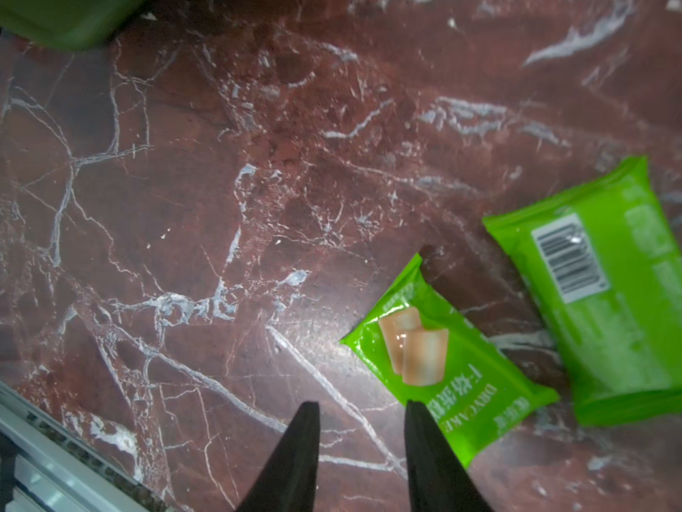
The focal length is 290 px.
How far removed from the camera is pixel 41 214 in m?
0.252

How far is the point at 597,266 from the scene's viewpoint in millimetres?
92

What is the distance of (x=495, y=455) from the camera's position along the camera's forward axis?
124 mm

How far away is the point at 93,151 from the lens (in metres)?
0.221

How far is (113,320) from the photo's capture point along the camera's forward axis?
22.3 centimetres

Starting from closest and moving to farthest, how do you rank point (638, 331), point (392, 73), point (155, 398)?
1. point (638, 331)
2. point (392, 73)
3. point (155, 398)

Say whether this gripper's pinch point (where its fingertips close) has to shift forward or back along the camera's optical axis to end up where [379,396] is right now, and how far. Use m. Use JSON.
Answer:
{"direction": "forward", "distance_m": 0.048}

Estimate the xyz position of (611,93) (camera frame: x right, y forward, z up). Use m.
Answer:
(0.101, 0.100, 0.057)

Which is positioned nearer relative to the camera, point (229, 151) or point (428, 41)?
point (428, 41)

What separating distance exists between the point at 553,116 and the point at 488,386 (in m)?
0.103

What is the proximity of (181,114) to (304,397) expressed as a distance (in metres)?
0.176

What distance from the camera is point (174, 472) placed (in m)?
0.206

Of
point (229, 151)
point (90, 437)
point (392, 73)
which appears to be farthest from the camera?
point (90, 437)

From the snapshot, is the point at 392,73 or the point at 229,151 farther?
the point at 229,151

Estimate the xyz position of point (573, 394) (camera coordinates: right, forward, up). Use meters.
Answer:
(0.090, 0.105, -0.050)

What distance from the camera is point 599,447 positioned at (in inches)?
4.24

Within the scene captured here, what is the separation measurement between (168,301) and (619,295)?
0.234 metres

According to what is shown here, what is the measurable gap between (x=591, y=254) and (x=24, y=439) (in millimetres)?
444

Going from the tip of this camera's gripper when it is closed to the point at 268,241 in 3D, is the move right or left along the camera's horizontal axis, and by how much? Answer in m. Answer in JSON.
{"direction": "left", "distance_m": 0.047}

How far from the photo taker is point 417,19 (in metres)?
0.126

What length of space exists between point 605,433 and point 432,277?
0.087 meters

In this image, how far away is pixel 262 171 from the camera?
0.163 m

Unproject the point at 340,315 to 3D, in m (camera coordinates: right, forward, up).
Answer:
(0.000, 0.150, -0.029)

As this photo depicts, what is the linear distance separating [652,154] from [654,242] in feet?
0.114

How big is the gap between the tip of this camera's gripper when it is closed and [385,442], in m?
0.063

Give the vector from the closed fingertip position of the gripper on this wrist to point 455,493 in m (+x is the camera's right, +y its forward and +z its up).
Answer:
(0.017, -0.037, 0.003)

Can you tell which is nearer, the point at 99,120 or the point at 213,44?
the point at 213,44
